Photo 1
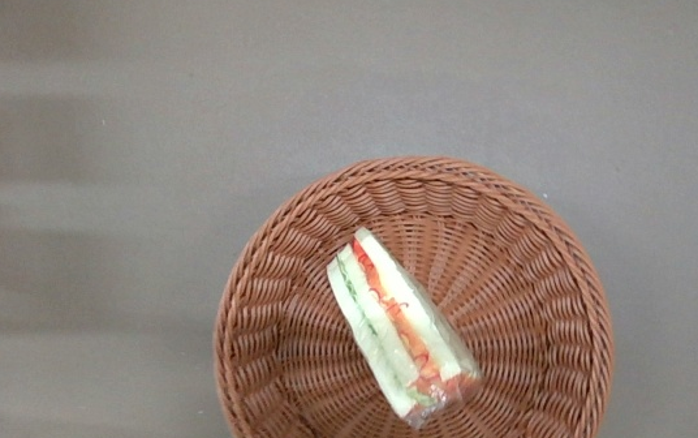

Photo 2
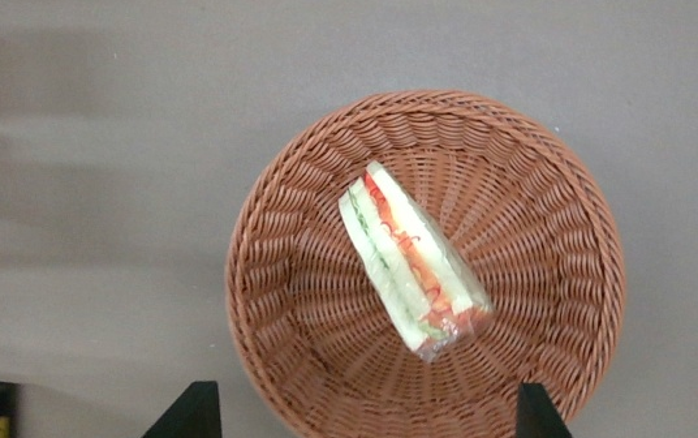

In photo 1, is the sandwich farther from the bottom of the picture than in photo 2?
no
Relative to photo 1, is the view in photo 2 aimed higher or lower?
lower
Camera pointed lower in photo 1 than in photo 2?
no
